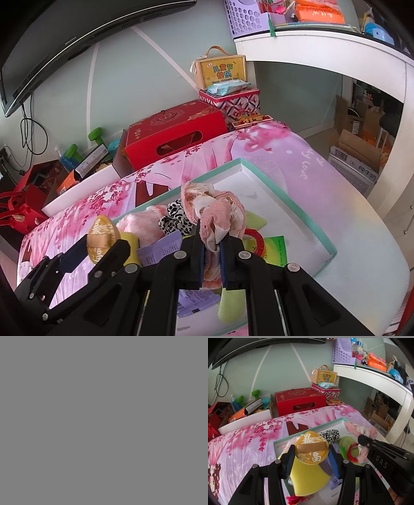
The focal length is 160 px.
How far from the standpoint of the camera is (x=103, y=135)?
580mm

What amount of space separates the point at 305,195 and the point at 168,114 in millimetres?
537

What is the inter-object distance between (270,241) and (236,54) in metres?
0.73

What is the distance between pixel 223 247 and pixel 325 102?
144.6 cm

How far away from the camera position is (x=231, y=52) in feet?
1.69

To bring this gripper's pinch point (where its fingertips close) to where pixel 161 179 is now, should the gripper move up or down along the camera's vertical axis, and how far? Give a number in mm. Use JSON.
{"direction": "up", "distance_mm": 44}

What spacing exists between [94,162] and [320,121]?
1.52 metres

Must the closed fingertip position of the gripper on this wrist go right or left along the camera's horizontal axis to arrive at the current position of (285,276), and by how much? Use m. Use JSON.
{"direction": "right", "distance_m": 0.036}

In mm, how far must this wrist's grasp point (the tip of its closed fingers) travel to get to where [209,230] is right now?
33

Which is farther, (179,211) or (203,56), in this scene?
(203,56)

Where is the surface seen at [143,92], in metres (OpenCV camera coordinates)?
(-0.279, -0.379, 0.552)

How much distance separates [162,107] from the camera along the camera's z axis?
62.4 centimetres

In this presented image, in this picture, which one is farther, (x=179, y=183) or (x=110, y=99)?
(x=110, y=99)

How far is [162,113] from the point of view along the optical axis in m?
0.58

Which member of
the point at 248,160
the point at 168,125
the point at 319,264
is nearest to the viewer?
the point at 319,264

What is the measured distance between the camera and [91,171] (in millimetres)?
421

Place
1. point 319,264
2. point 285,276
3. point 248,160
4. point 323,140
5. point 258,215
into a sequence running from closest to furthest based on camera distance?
point 285,276, point 319,264, point 258,215, point 248,160, point 323,140

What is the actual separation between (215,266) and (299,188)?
0.704 feet

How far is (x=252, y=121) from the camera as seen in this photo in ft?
1.75

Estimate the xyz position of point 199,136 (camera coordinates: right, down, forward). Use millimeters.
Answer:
(-31, -146, 488)

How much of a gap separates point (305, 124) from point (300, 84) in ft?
1.07

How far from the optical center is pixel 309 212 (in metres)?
0.21

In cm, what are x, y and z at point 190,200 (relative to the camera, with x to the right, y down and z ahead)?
(-1.6, 1.4, 13.2)

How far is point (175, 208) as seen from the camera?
0.21 metres

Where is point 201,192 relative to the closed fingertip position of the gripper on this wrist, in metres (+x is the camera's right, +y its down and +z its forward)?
(-0.008, -0.028, 0.004)

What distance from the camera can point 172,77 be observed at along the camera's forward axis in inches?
21.86

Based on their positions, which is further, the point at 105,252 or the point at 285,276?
the point at 105,252
